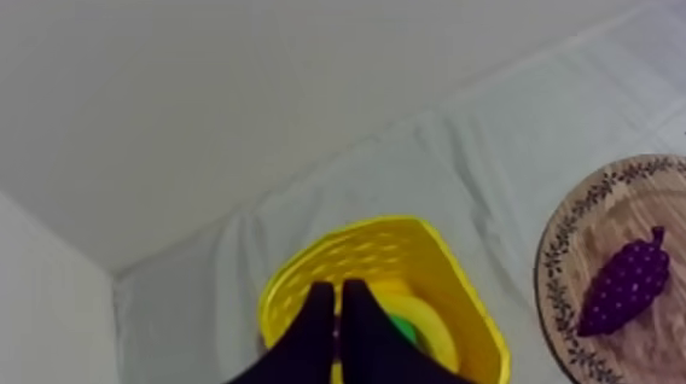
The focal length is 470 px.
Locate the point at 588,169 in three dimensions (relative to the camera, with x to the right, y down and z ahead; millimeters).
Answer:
(304, -27, 520)

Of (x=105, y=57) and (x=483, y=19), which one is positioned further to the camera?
(x=483, y=19)

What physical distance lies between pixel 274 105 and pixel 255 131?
1.78 inches

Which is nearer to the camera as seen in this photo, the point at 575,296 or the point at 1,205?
the point at 575,296

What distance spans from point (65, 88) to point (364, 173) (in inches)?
16.44

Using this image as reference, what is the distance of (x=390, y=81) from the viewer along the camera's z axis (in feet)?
2.075

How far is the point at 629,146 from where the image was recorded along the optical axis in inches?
20.30

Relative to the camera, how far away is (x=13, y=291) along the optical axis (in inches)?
18.63

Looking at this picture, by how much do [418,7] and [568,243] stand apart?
13.56 inches

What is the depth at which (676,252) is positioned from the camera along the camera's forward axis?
41.4cm

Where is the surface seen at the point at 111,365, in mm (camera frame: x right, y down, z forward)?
(-325, 247, 570)

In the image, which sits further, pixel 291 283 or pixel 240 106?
pixel 240 106

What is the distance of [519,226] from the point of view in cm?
51.8

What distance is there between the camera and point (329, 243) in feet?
1.574

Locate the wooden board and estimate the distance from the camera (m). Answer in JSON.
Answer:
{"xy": [681, 332], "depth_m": 0.370}

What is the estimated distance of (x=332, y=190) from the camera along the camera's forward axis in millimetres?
661

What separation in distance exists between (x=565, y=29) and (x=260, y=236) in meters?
0.570

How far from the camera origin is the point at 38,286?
1.708 feet
